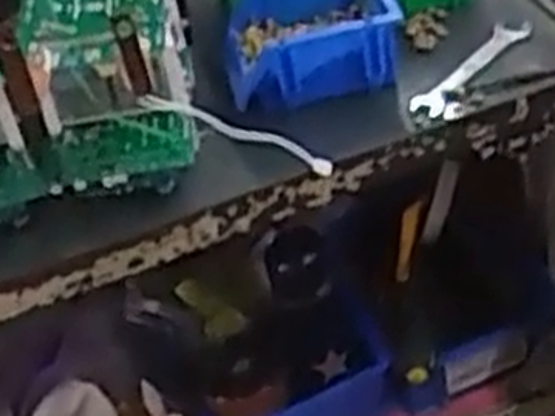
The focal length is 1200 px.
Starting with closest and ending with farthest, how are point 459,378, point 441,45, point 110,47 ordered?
point 110,47, point 441,45, point 459,378

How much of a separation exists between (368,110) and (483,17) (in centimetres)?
17.7

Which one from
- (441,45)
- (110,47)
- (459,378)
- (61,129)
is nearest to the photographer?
(110,47)

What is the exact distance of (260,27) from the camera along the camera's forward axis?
3.451 ft

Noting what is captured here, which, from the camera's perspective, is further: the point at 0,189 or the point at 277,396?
the point at 277,396

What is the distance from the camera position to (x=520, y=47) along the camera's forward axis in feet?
3.384

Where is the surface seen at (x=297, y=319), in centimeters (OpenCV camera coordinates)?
(2.0, 10.9, 117.9)

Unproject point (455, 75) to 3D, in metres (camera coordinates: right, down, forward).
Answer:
(0.152, -0.114, 1.015)

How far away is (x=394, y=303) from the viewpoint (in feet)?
4.522

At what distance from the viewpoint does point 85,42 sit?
89.1 cm

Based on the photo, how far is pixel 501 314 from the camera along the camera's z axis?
1.288 m

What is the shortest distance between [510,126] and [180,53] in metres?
0.282

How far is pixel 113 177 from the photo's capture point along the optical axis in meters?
0.939

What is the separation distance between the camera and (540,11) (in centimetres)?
107.0

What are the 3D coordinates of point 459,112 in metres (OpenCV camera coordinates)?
(0.154, -0.081, 1.003)

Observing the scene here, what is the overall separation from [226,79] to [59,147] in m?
0.154

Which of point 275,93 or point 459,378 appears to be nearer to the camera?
point 275,93

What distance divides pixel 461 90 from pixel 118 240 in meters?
0.311

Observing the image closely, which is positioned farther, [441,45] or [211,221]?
[441,45]

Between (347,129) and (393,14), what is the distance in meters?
0.118

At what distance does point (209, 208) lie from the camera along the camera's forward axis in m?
0.935

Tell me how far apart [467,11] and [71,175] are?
1.344 ft

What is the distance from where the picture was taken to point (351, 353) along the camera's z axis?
1177mm
